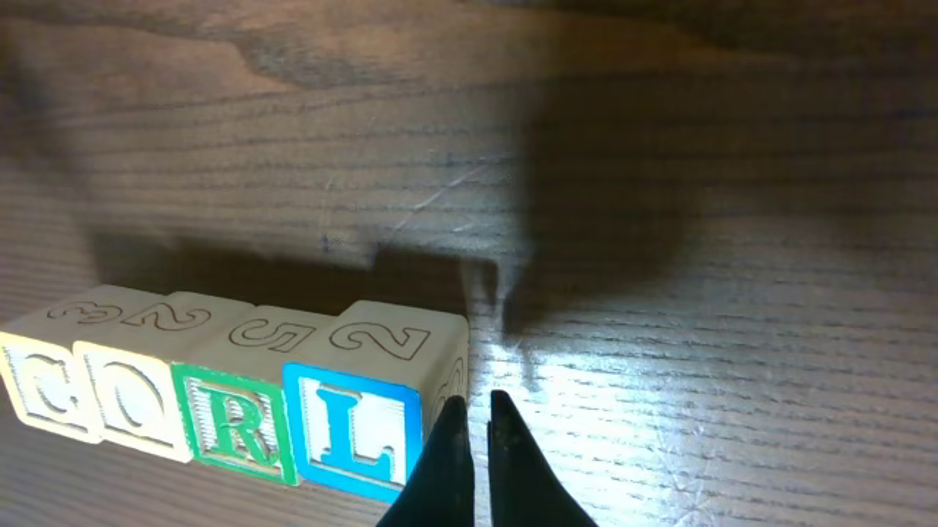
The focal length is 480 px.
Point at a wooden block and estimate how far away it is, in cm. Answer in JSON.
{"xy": [370, 387], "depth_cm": 8.9}
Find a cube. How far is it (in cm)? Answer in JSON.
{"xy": [47, 381], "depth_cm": 11.6}
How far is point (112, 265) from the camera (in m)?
0.142
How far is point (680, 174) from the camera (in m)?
0.089
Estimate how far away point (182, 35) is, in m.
0.109
